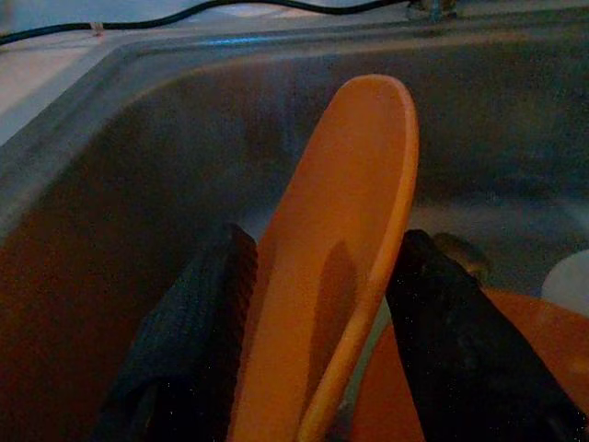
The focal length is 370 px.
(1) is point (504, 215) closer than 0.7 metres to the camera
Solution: Yes.
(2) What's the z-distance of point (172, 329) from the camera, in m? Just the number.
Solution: 0.063
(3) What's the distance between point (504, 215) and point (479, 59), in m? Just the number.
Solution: 0.145
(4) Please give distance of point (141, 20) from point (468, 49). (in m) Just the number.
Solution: 0.281
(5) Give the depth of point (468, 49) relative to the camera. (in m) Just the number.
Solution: 0.269
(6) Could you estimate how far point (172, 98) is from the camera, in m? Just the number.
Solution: 0.249
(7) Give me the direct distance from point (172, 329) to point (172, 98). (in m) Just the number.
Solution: 0.220
